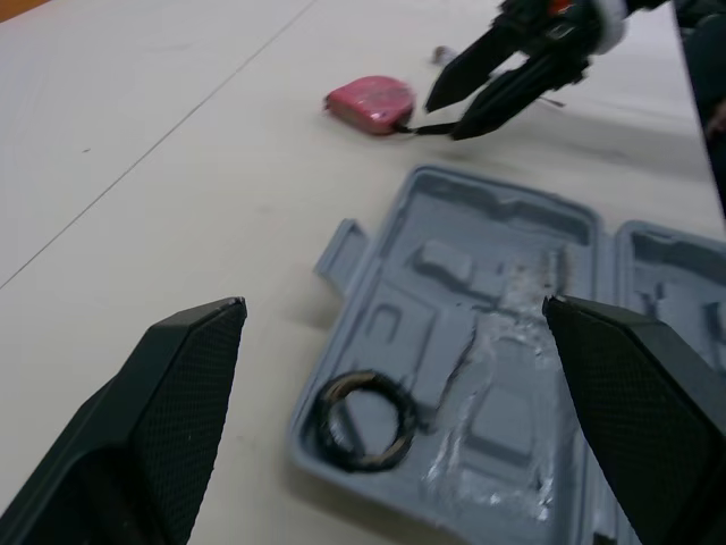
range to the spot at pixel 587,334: 84 millimetres
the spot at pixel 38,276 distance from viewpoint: 268 millimetres
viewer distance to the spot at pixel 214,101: 392 millimetres
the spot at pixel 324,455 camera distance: 181 millimetres
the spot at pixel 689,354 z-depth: 66 millimetres
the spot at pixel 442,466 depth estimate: 186 millimetres
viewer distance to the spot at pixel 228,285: 260 millimetres
